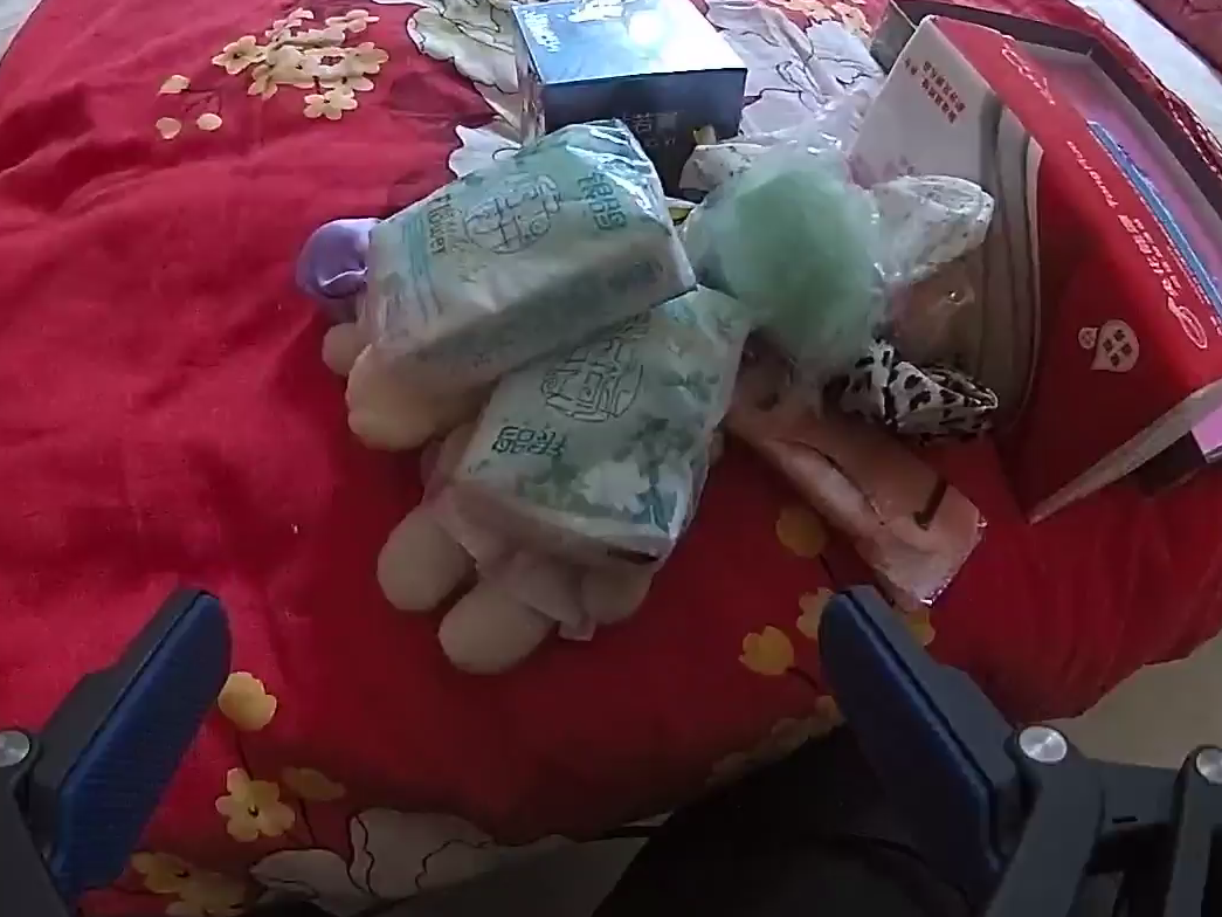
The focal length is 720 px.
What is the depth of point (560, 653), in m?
0.188
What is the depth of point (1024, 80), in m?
0.211
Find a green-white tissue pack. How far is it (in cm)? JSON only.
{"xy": [546, 248], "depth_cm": 16.0}
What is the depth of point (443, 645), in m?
0.177
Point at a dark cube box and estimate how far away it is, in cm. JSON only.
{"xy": [637, 57], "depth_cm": 23.1}
